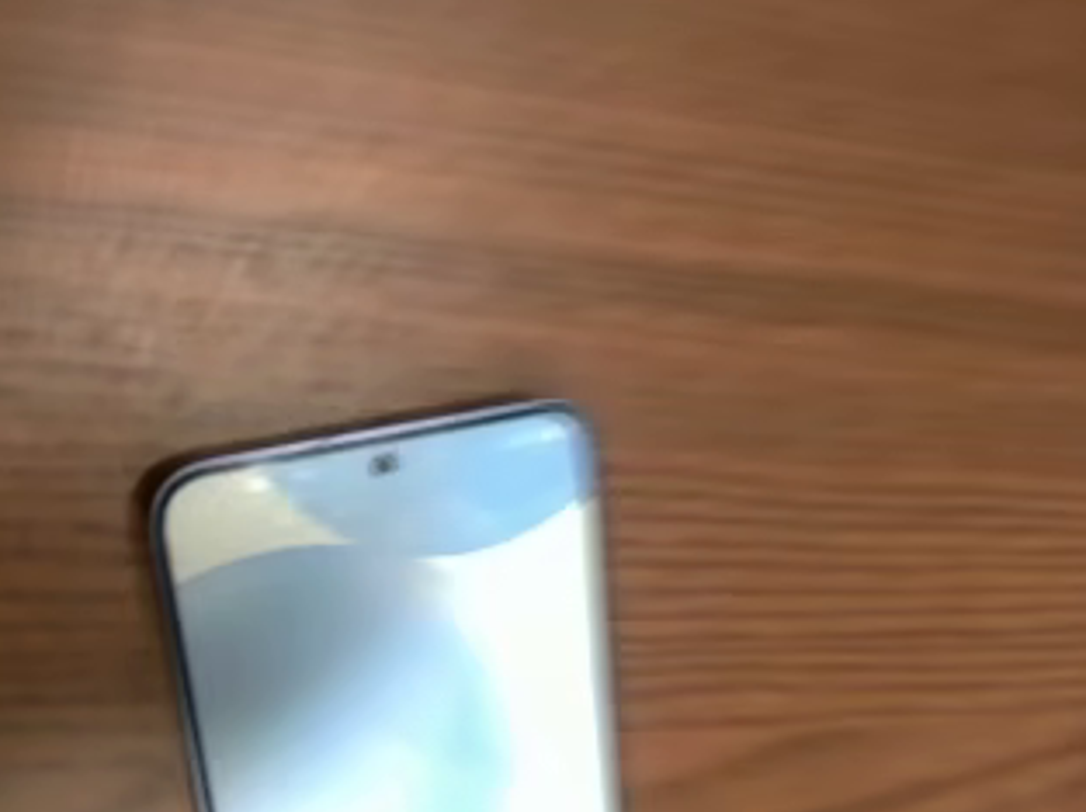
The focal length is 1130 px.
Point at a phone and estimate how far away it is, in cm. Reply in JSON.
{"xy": [372, 553], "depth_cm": 18.0}
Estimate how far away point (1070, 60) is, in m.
0.221
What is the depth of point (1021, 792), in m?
0.258
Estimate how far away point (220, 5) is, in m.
0.164
